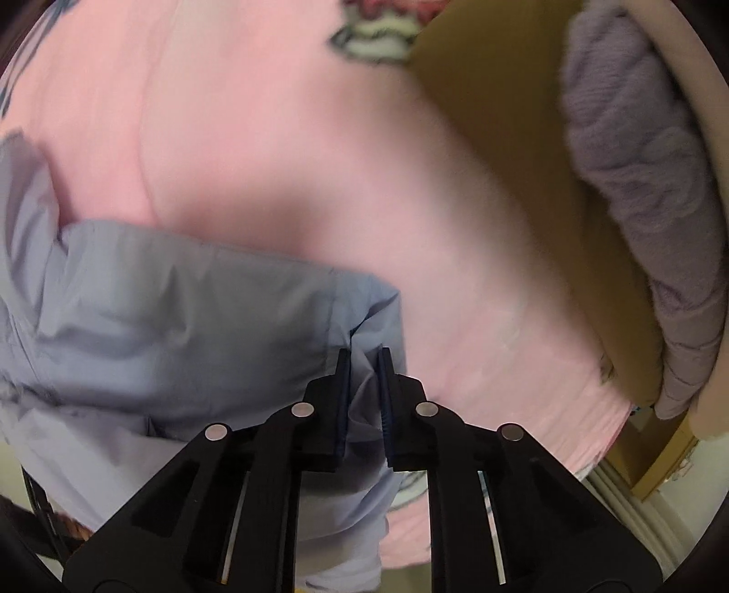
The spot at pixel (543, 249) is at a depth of 15 centimeters.
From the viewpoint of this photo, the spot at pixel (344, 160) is 12 centimeters away.
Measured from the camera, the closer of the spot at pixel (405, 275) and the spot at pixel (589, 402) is the spot at pixel (405, 275).
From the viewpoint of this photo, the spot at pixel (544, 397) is 19 centimeters away.
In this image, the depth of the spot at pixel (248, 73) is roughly 10 centimeters.
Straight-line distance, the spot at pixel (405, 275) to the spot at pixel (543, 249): 9 centimeters.
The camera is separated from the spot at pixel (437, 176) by 13 centimeters.
